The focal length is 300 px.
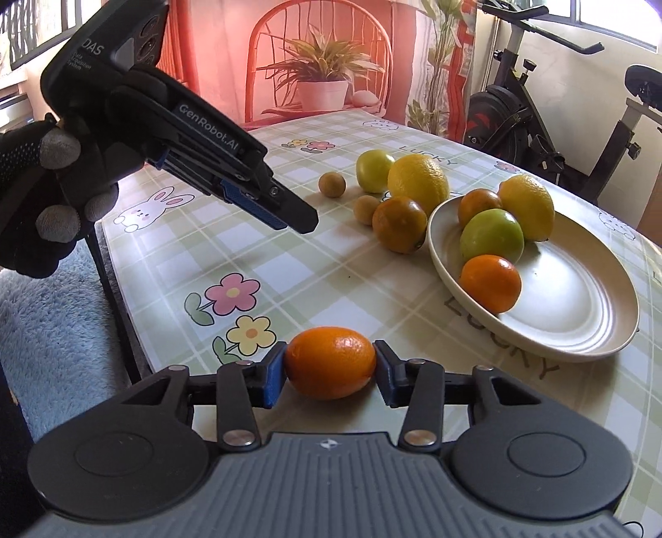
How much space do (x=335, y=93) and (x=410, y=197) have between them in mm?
621

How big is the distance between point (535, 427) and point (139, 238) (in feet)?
1.07

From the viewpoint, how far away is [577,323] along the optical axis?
6.68 inches

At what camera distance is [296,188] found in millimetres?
329

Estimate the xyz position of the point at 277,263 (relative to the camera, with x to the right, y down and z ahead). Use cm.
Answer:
(-3.9, -0.7, 23.3)

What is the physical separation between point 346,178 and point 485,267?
0.723 ft

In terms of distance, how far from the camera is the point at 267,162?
396mm

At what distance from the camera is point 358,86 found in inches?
28.85

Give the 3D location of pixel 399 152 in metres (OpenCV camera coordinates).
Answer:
(0.105, -0.176, 0.421)

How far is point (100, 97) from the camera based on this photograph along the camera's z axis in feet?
0.31

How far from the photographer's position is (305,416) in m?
0.14

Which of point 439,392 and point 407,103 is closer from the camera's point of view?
point 439,392

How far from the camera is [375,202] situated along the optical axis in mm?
257

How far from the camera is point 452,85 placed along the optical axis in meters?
0.97

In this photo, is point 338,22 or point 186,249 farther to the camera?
point 338,22

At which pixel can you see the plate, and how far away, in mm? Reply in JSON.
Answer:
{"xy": [579, 315], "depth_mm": 174}

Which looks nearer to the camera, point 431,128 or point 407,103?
point 407,103
